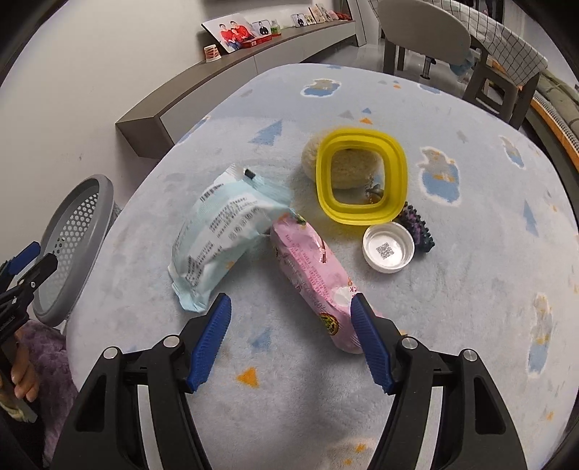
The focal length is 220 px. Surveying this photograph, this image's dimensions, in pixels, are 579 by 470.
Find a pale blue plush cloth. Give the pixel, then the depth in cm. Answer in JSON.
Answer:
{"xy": [470, 289], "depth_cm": 13.6}

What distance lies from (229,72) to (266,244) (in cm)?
83.4

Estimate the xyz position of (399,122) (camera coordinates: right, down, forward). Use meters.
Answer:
(0.145, -0.167, 0.237)

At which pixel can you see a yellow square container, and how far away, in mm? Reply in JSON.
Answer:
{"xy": [362, 174], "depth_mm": 165}

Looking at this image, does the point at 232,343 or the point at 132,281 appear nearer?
the point at 232,343

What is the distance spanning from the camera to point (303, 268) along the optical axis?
13.2 cm

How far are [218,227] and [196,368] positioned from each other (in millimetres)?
88

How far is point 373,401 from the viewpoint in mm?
114

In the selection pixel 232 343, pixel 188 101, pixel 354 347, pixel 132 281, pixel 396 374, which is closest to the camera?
pixel 396 374

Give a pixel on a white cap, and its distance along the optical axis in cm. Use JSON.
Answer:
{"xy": [389, 250], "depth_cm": 16.1}

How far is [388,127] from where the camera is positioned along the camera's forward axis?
0.232 meters

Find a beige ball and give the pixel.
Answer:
(311, 156)

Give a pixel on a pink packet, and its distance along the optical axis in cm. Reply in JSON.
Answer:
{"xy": [311, 268], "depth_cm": 13.2}

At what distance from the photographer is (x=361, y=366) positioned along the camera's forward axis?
0.418 ft

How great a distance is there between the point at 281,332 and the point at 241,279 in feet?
0.165

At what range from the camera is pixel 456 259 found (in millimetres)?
150

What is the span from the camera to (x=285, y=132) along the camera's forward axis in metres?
0.242

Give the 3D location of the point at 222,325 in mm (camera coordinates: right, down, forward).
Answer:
(-34, 39, 102)

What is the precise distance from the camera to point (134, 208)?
8.68 inches

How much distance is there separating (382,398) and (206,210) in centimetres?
17.3

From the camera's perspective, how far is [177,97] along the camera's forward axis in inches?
20.09

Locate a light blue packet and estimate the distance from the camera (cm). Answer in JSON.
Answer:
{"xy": [221, 235], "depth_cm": 13.3}

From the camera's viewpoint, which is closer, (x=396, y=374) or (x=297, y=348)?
(x=396, y=374)
